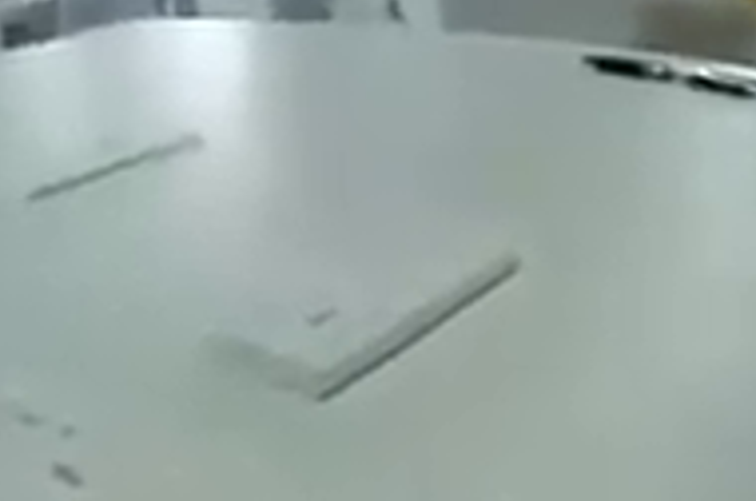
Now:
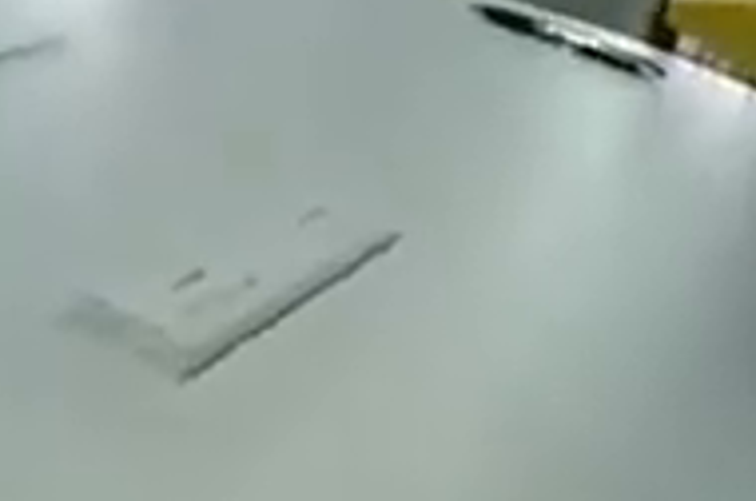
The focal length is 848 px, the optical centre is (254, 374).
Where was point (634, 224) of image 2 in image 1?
[752, 226]
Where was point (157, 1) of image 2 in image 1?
[283, 96]
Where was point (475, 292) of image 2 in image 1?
[597, 301]
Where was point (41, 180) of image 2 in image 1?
[184, 254]
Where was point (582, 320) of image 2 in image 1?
[703, 312]
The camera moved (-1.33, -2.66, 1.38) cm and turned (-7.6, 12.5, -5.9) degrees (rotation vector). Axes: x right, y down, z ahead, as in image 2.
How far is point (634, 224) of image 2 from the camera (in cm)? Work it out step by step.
Same point in image 1: (752, 226)
Lens distortion: too large to triangulate
Depth ~ 35.0 cm
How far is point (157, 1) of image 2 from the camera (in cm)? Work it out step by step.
Same point in image 1: (283, 96)
Lens distortion: too large to triangulate
Depth ~ 55.8 cm
